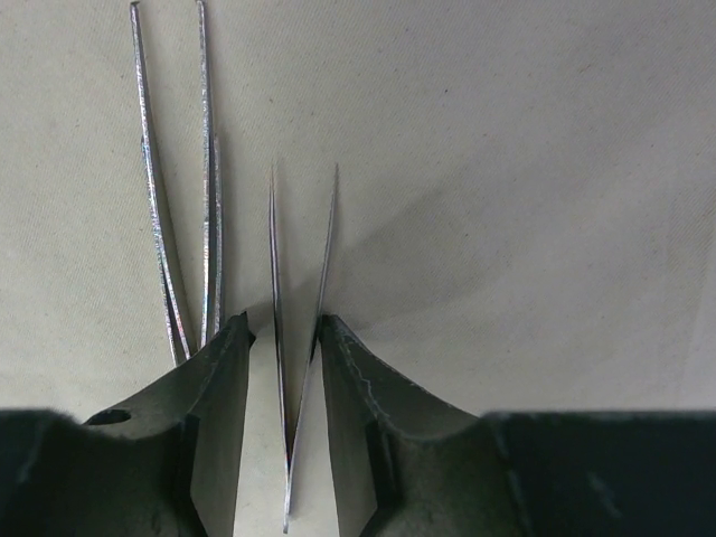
the beige cloth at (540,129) horizontal side vs hand: right
the beige cloth ahead of fingertips along the gripper's axis: 2.5 centimeters
